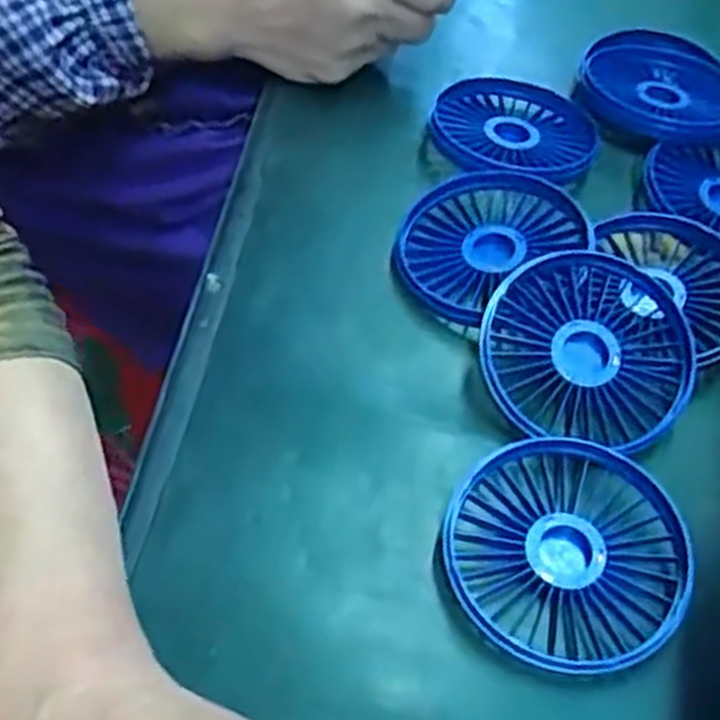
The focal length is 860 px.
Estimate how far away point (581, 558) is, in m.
0.312
